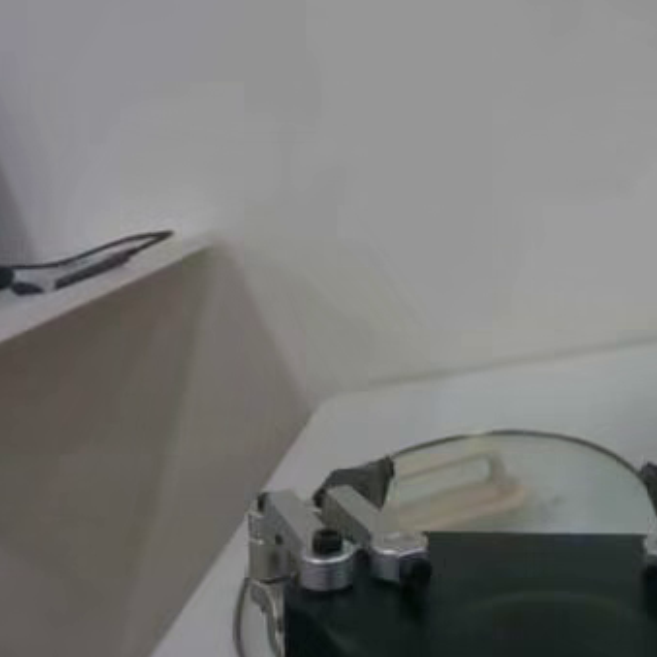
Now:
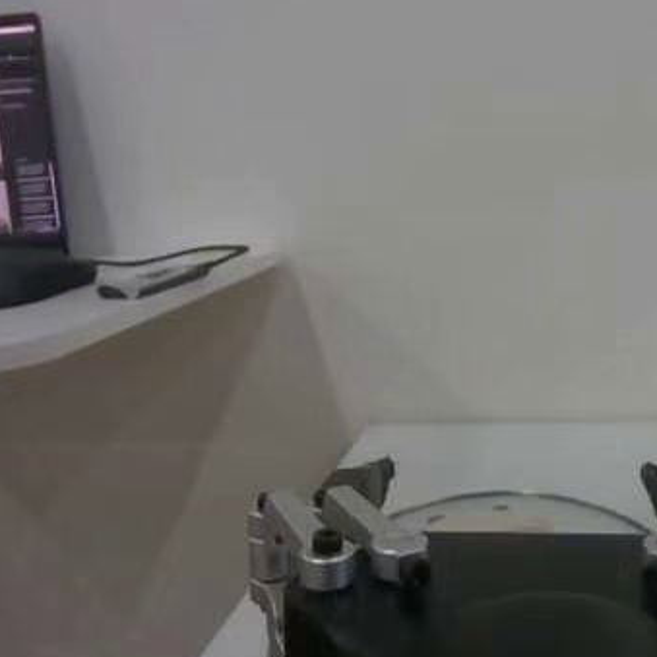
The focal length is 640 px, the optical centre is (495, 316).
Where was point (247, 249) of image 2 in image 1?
[171, 233]
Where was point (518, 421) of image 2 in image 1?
[474, 370]
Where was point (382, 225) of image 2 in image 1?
[308, 192]
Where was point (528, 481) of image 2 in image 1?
[484, 422]
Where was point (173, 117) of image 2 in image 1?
[74, 108]
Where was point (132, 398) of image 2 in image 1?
[84, 404]
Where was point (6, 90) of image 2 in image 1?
out of view
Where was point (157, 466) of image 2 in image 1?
[122, 469]
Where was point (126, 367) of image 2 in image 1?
[72, 374]
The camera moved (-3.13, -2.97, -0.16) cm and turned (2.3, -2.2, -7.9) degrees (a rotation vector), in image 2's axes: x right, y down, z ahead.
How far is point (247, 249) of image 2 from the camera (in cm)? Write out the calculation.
Same point in image 1: (171, 233)
Lens distortion: small
With the camera's turn undone = (171, 233) rotated by (-2.3, 2.2, 7.9) degrees = (215, 219)
Shift in x = 215 - 247 = -32 px
Pixels from centre = 215 - 495 = -280 px
Depth = (focal length * move right - pixels from centre * move ahead) / shift = (640 * (-3.13) - (-280) * (-0.16)) / (-32) = (-2003.2 - 44.8) / (-32) = -2048 / (-32) = 64.0 cm
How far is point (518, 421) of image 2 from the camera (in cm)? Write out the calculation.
Same point in image 1: (474, 370)
Lens distortion: small
With the camera's turn undone = (474, 370) rotated by (-2.3, 2.2, 7.9) degrees = (489, 394)
Shift in x = 489 - 518 = -29 px
Pixels from centre = 489 - 495 = -6 px
Depth = (focal length * move right - pixels from centre * move ahead) / shift = (640 * (-3.13) - (-6) * (-0.16)) / (-29) = (-2003.2 - 0.96) / (-29) = -2004.16 / (-29) = 69.1 cm
